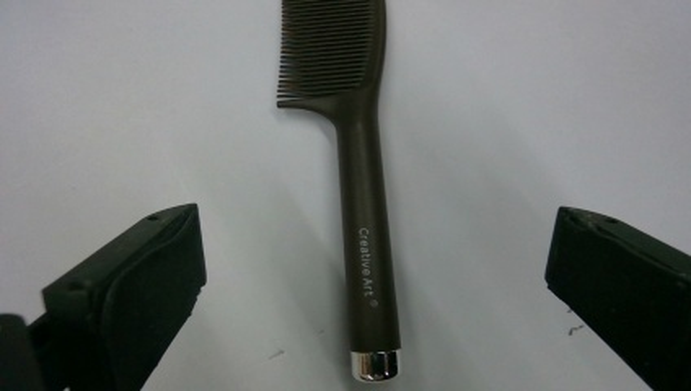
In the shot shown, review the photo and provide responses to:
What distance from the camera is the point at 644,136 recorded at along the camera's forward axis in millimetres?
166

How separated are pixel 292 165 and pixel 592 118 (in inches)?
5.65

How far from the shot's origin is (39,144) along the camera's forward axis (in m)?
0.158

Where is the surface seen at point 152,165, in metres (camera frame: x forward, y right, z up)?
(0.157, -0.086, 0.013)

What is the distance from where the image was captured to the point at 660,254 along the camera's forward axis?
67mm

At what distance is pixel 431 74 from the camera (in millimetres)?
171

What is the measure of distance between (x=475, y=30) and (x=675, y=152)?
0.110 m

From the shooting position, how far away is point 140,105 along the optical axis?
16.4cm

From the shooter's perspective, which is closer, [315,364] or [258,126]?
[315,364]

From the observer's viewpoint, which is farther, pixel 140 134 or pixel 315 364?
pixel 140 134

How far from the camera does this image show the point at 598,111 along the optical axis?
0.168 metres

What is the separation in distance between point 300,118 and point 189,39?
69 mm

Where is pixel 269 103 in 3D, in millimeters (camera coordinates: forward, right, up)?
(165, -35, 43)

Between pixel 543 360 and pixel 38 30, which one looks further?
pixel 38 30

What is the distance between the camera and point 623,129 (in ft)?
0.547

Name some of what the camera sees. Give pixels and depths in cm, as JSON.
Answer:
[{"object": "comb", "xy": [364, 202], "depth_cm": 14.0}]

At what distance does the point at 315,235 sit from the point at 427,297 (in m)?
0.053

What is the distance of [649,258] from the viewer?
66 millimetres
